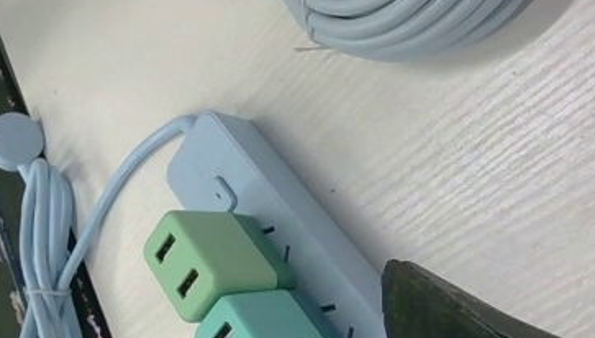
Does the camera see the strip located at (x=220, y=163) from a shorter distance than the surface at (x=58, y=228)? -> yes
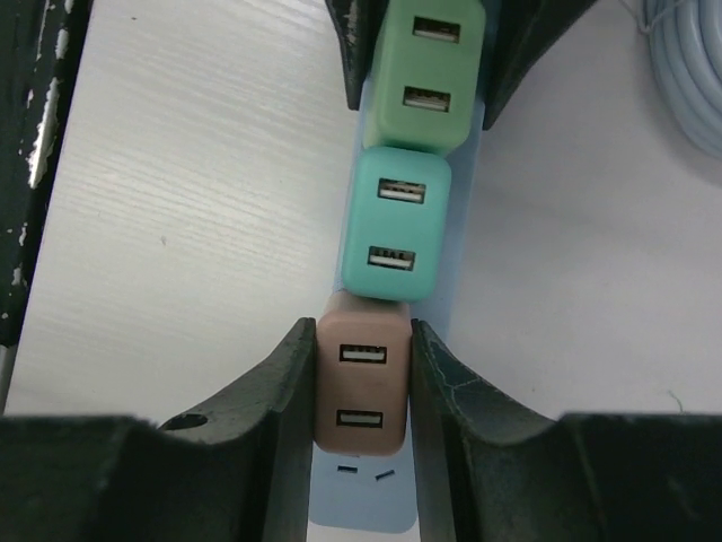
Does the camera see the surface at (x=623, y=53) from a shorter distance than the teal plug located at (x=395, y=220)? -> no
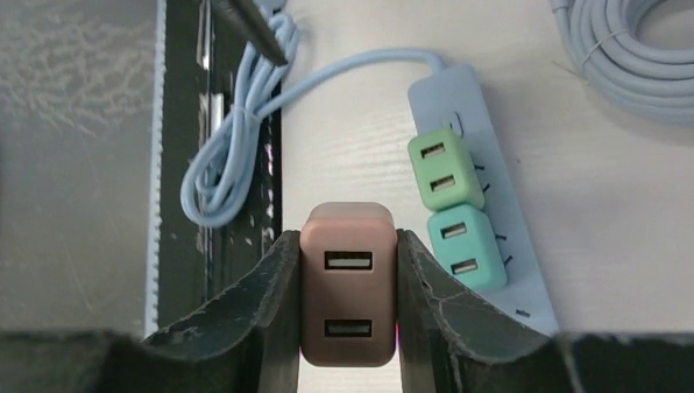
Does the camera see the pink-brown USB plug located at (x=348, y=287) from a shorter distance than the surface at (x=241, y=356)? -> no
